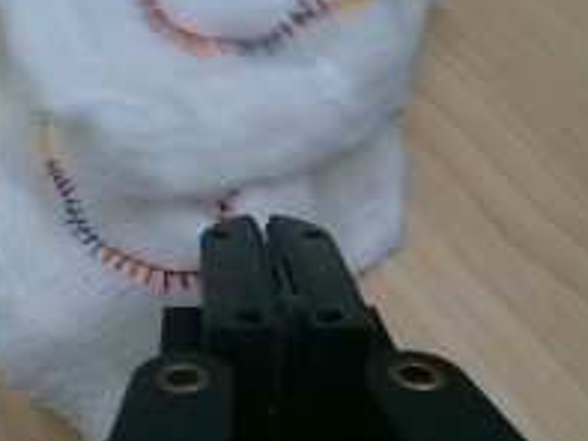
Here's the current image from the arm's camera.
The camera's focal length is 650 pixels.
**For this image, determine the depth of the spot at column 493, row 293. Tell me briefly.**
Close to 160 mm.

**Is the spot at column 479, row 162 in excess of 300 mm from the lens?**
no

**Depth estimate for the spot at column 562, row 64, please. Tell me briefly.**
212 mm, roughly.

